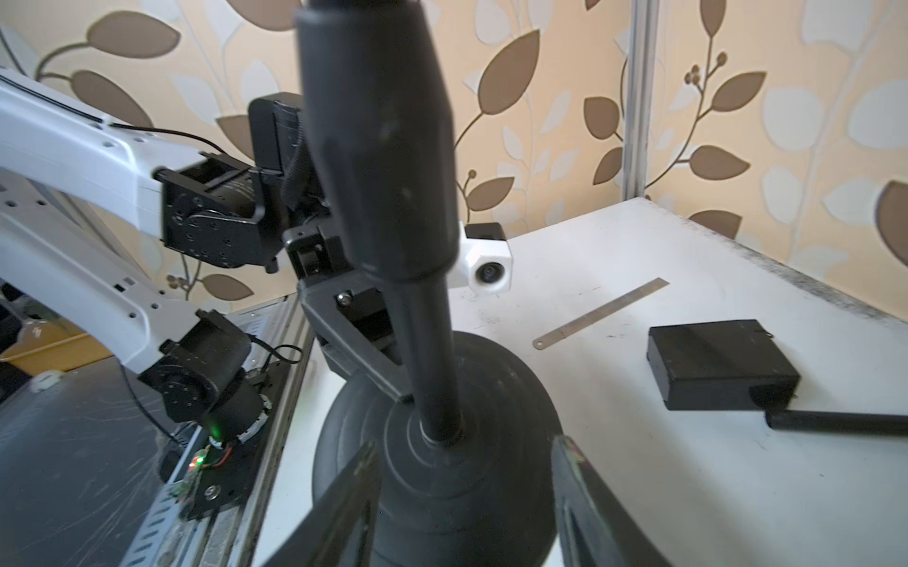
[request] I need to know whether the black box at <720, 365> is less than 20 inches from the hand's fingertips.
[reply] yep
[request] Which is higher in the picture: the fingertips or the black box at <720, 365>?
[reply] the black box at <720, 365>
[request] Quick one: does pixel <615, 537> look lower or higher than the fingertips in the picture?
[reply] lower
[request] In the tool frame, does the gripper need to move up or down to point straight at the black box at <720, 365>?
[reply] down
